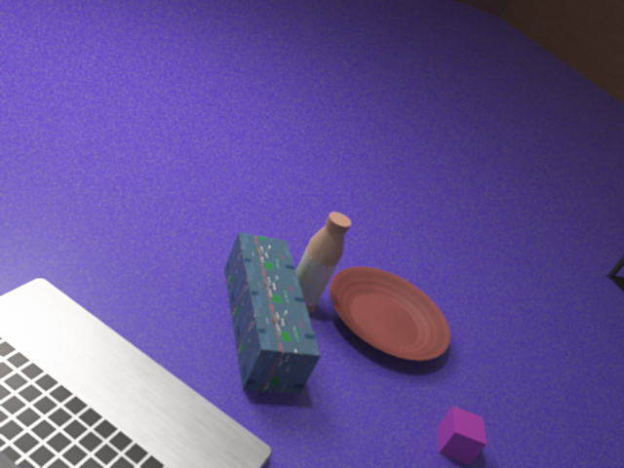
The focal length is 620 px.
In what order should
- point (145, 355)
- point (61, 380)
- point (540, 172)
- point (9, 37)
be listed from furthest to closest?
point (540, 172), point (9, 37), point (145, 355), point (61, 380)

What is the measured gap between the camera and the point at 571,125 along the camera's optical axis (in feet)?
7.73

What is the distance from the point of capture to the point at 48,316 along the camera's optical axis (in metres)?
0.66

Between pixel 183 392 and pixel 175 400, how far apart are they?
14 mm

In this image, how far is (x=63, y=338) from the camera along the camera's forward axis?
2.112ft

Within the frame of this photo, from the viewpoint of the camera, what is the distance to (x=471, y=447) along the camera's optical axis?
2.351 ft

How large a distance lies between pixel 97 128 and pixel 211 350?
0.50 metres

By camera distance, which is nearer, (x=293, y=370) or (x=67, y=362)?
(x=67, y=362)

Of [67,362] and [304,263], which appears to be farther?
[304,263]

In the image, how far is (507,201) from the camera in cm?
146.6

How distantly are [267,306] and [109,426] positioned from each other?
22.0 centimetres

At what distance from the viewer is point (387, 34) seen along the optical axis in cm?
242.9

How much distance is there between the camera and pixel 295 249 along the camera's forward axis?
0.96 meters

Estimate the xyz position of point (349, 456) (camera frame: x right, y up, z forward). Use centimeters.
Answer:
(4.1, -24.4, 67.5)

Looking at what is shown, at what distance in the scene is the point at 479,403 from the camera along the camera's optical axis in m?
0.83

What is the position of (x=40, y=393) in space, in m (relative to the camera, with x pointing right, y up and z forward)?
(-0.257, -0.151, 0.581)

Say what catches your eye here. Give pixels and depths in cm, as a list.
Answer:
- cube [461, 435]: 70.9 cm
- bottle [322, 258]: 79.1 cm
- plate [389, 313]: 91.2 cm
- box [269, 316]: 70.8 cm

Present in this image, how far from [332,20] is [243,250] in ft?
5.56
